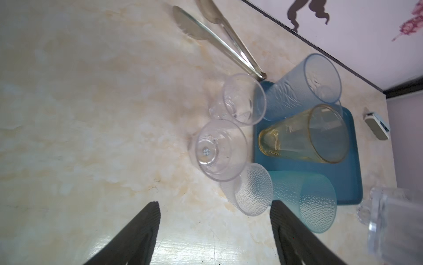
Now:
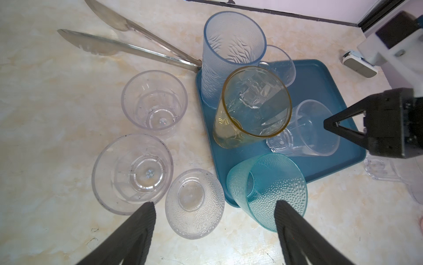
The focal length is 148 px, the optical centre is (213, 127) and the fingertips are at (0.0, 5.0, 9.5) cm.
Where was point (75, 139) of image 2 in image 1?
[157, 101]
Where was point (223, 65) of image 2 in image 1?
[310, 97]
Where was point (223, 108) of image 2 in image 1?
[305, 130]
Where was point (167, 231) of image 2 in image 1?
[207, 202]
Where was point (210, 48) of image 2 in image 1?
[306, 80]
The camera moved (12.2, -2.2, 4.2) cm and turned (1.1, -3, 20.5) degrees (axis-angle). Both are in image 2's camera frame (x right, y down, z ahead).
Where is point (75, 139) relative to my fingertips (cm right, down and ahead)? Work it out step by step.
Match in image 1: (157, 101)
Lens distortion: small
Corrected for the turn = (157, 101) rotated by (-1.1, 3, -20.5) degrees = (161, 124)
Parallax in x = 161 - 75 = 86 px
Pixels from centre = 161 - 213 = -52 px
Depth = (focal length * move right - pixels from centre * move ahead) / parallax = (148 * 12.2 - (-52) * 4.2) / 86 = (1805.6 - (-218.4)) / 86 = 2024 / 86 = 23.5 cm
Right of the camera = (x - centre x) * depth / focal length = (75 - 213) * 23.5 / 148 = -21.9 cm
Down from the camera = (y - centre y) * depth / focal length = (139 - 127) * 23.5 / 148 = 1.9 cm
From the fingertips = (right, down, depth) - fingertips = (-21.9, 1.9, 23.5) - (0.0, 5.0, 9.5) = (-21.9, -3.1, 14.0) cm
Would the fingertips close on that exact spot? no
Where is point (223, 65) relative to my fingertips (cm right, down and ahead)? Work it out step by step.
Match in image 1: (310, 97)
Lens distortion: small
Corrected for the turn = (310, 97) rotated by (-1.1, 3, -20.5) degrees = (304, 65)
Parallax in x = 304 - 223 = 81 px
Pixels from centre = 304 - 213 = 91 px
Depth = (focal length * move right - pixels from centre * move ahead) / parallax = (148 * 12.2 - 91 * 4.2) / 81 = (1805.6 - 382.2) / 81 = 1423.4 / 81 = 17.6 cm
Right of the camera ~ 1.2 cm
Down from the camera ~ -6.9 cm
From the fingertips = (right, down, depth) - fingertips = (1.2, -6.9, 17.6) - (0.0, 5.0, 9.5) = (1.2, -11.9, 8.1) cm
Would the fingertips close on that exact spot? no
